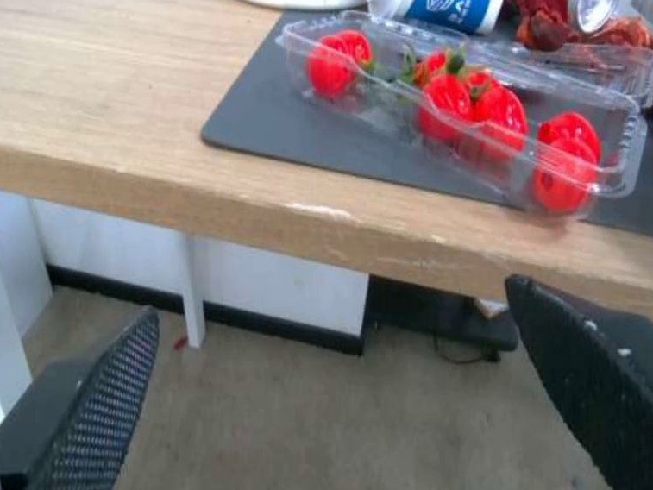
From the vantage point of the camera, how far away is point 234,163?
0.217 m

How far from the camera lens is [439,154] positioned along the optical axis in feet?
0.779

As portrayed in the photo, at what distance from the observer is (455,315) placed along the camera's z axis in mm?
1165

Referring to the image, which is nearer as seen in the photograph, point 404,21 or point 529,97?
point 529,97

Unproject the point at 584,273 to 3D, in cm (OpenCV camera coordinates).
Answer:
(11.2, 1.0, 19.1)

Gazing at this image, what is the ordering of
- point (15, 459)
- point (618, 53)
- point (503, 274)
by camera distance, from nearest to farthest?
point (15, 459)
point (503, 274)
point (618, 53)

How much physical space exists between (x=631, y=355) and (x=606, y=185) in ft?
0.422

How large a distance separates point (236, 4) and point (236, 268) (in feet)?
2.222

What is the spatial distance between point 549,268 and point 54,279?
1296mm

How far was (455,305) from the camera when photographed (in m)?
1.198

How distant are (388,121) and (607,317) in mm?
169

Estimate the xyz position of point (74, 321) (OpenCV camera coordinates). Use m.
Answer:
(-0.682, 0.155, 1.071)

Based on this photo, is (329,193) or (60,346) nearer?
(329,193)

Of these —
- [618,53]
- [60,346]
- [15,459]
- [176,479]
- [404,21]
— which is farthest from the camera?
[60,346]

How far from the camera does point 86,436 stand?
0.257ft

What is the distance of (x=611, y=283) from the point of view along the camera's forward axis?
19.1cm

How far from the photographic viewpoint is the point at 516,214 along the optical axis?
0.215m

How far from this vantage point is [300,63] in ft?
0.880

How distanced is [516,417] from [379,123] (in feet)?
3.291

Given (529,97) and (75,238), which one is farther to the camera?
(75,238)

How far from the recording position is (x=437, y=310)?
1.170 m

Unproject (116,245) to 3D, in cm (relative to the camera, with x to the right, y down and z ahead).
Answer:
(-56.2, 0.2, 107.4)

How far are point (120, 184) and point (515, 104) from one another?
0.211 meters
